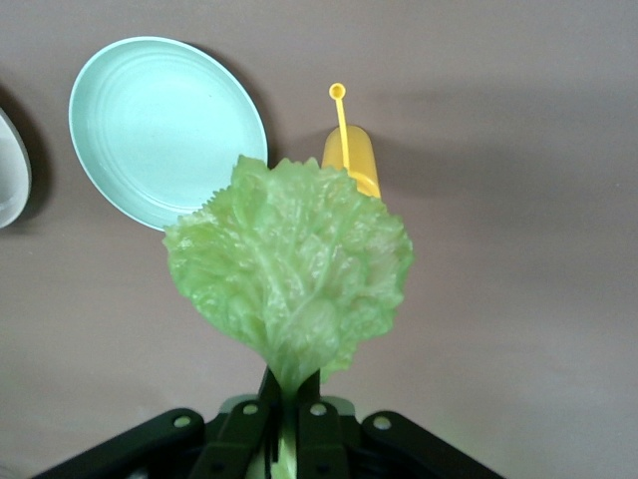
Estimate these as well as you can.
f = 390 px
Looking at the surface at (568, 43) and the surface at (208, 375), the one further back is the surface at (208, 375).
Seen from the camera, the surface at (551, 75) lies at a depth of 36 centimetres.
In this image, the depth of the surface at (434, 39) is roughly 35 centimetres.
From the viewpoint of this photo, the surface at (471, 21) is 34 centimetres away.
